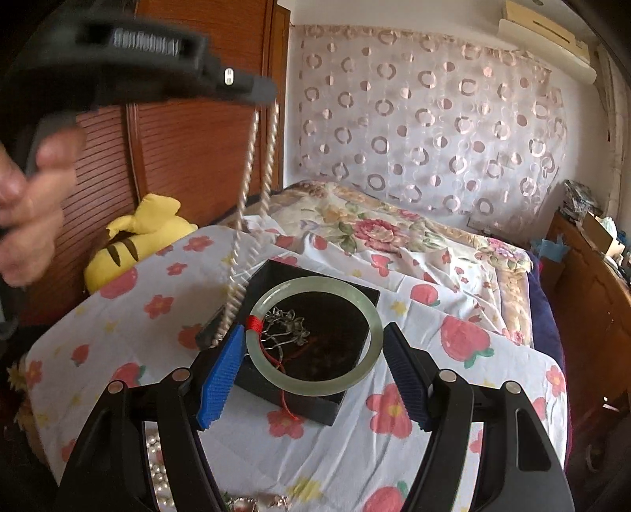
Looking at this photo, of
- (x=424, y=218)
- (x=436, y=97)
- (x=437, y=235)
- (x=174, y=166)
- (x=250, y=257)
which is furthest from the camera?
(x=436, y=97)

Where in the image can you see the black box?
(369, 297)

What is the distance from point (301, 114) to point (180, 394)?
2274 millimetres

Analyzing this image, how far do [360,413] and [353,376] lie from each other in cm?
11.5

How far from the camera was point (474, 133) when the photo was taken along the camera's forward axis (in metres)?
1.300

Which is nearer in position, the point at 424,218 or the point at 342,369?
the point at 342,369

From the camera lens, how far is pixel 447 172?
5.172ft

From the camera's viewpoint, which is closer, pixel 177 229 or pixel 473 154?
pixel 177 229

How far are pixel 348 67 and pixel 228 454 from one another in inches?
86.96

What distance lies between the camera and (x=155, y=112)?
1.882 feet

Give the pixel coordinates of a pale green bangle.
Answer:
[375, 327]

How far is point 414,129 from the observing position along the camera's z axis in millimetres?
1525

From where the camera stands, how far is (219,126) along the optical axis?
2.835ft

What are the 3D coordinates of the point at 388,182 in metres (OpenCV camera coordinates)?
(0.612, -0.690, 1.858)

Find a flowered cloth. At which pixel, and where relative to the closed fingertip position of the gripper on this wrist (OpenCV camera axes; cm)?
[496,368], offset (21.8, 8.7, 8.2)

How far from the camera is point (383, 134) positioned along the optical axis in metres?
1.664

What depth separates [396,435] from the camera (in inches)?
6.56

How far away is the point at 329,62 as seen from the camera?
1.486 metres

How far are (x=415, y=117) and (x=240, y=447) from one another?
2002mm

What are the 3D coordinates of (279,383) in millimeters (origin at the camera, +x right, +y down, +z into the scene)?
(-16, 55, 104)
